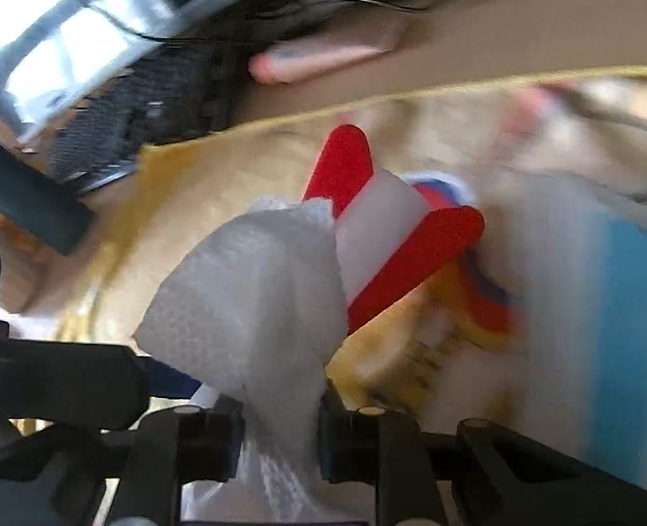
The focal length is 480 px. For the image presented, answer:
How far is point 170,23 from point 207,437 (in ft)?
1.16

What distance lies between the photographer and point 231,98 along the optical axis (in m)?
0.39

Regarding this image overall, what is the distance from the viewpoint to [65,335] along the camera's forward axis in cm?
36.7

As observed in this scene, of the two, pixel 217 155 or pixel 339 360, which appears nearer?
pixel 339 360

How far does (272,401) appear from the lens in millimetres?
110

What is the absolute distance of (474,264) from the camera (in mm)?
179

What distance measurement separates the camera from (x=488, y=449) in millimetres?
76

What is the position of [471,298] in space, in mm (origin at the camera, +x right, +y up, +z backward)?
(55, -13, -172)

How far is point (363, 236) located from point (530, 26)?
0.18 m

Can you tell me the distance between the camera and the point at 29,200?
430mm

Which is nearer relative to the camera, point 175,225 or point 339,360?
point 339,360

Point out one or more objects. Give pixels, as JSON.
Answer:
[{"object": "white tissue", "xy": [254, 306]}]

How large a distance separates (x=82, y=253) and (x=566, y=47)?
1.497ft

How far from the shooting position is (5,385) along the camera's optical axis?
9.2cm

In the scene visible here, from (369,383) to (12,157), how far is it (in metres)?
0.44

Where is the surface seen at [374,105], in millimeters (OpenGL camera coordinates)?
(31, 93, -275)

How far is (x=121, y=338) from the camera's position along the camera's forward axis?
0.31 metres

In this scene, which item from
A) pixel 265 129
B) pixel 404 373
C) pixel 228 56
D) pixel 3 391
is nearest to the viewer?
pixel 3 391
